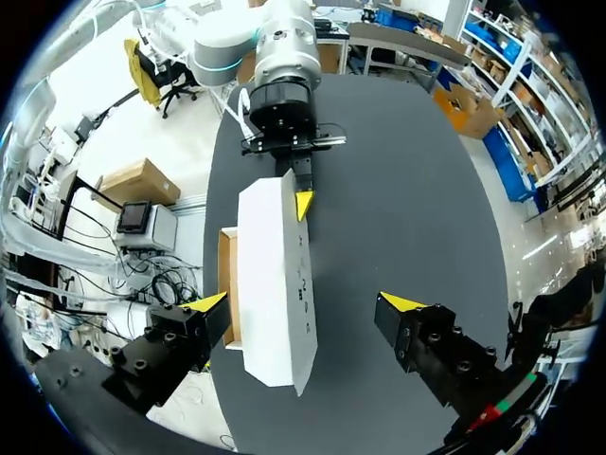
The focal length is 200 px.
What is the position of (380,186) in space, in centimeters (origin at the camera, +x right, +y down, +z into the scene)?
(15.1, -8.5, 38.0)

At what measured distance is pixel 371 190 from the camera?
377mm

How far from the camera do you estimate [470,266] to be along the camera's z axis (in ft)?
1.05

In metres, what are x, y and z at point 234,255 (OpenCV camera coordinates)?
(-0.126, 0.048, 0.337)

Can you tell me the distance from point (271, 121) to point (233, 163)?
24.5 cm

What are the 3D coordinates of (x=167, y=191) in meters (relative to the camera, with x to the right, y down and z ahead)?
(-0.924, -0.241, 1.086)

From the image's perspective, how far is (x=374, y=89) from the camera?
494 mm

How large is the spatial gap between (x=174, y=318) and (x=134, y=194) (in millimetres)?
1434

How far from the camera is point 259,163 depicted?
399mm

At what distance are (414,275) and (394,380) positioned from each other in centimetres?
20.5

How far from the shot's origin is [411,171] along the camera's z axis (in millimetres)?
392

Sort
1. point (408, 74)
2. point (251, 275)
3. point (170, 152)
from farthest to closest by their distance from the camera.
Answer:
1. point (408, 74)
2. point (170, 152)
3. point (251, 275)

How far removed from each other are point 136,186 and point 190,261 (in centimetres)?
60.5

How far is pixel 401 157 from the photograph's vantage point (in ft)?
1.32

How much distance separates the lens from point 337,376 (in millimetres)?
269

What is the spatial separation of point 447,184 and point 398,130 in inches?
7.33

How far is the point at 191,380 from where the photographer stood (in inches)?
32.79

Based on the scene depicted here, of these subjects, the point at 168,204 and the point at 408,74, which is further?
the point at 408,74

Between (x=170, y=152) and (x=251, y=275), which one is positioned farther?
(x=170, y=152)

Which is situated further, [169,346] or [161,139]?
[161,139]

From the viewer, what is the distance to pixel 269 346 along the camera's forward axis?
0.14m

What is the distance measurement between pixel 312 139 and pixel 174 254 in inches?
44.99

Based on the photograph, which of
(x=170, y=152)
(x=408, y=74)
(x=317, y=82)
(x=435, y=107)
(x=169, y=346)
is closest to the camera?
(x=169, y=346)
